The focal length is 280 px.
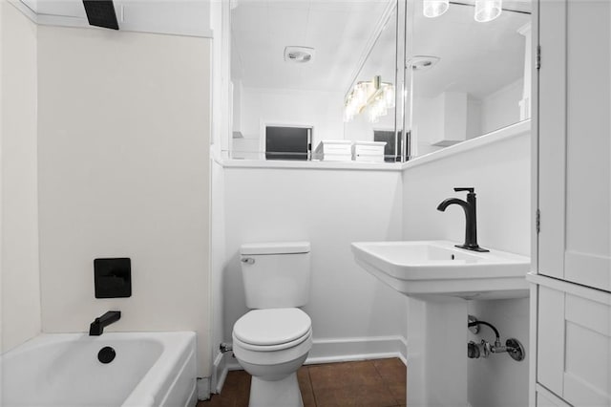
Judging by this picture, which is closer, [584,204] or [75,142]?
[584,204]

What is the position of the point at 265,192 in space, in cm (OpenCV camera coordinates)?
(-26, -7, 181)

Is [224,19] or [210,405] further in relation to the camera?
[224,19]

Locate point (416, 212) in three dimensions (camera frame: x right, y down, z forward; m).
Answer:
(0.70, 0.06, 1.75)

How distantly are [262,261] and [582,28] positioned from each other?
1512mm

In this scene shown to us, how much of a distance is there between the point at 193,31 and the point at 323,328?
1.87 meters

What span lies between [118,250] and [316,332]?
126 centimetres

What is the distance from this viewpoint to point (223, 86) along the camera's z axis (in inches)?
72.4

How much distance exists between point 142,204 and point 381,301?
5.15 ft

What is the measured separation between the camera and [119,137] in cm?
135

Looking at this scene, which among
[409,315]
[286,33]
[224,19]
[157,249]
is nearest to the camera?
[409,315]

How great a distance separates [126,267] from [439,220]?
163 cm

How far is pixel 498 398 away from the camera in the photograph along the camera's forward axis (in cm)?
114

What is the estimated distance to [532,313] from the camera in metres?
0.64

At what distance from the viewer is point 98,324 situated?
4.10ft

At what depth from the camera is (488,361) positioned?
3.93 ft

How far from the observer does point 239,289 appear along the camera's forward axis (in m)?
1.81

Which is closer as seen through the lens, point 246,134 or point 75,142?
point 75,142

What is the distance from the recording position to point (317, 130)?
80.4 inches

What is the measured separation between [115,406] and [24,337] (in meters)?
0.50

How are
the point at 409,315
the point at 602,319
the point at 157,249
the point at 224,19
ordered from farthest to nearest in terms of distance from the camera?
the point at 224,19
the point at 157,249
the point at 409,315
the point at 602,319

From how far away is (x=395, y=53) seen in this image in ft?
6.63

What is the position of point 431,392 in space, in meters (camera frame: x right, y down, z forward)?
(0.47, 0.71, 1.04)
